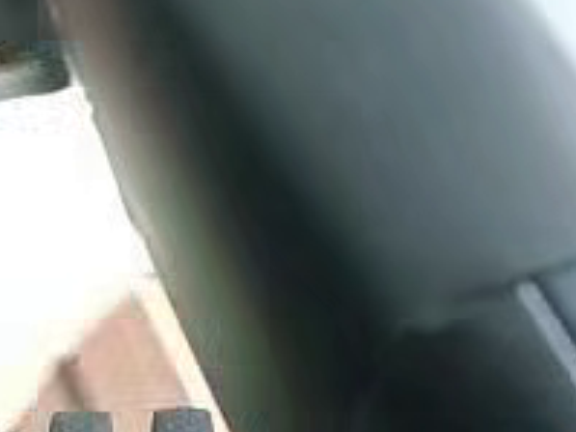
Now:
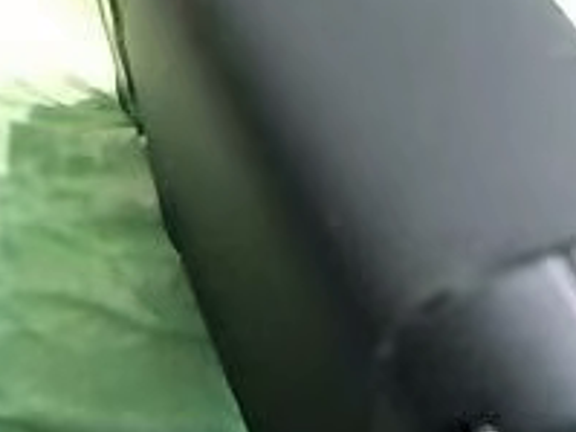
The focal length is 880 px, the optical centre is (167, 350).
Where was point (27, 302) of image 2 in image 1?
out of view
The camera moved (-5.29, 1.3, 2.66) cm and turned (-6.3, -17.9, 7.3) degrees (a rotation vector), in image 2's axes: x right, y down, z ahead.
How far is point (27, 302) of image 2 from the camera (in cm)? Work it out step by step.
Same point in image 1: out of view, so can't triangulate
Estimated depth ~ 8.1 cm
